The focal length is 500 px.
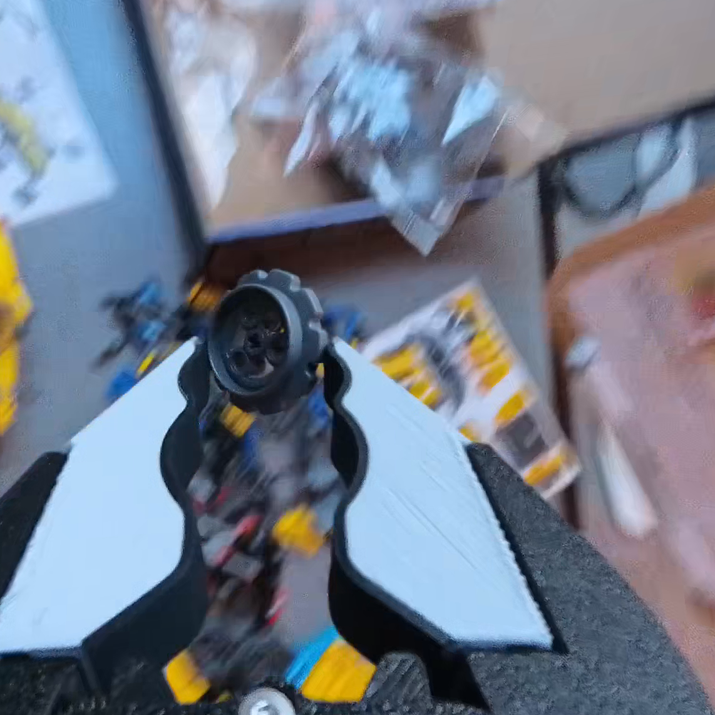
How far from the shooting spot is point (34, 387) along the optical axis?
1.000ft

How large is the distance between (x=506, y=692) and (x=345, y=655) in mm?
340

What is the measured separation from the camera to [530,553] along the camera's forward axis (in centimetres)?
7.8

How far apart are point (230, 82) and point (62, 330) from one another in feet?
0.722

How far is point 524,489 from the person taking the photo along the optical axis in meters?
0.091

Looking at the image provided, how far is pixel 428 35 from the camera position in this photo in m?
0.398

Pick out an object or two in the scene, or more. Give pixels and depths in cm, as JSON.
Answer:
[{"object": "matt dark plastic wheel", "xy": [258, 344], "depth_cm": 13.8}]

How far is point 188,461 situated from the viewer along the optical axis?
0.316 ft

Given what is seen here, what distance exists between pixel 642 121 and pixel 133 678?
41.3 cm

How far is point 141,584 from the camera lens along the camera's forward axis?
63 millimetres

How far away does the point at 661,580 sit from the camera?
0.483 metres

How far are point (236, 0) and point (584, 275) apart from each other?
32.0 cm

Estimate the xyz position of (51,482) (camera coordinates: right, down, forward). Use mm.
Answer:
(-52, 22, 76)

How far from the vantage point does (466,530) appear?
0.081 m

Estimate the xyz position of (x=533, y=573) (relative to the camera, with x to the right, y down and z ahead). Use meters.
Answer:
(0.024, 0.031, 0.075)
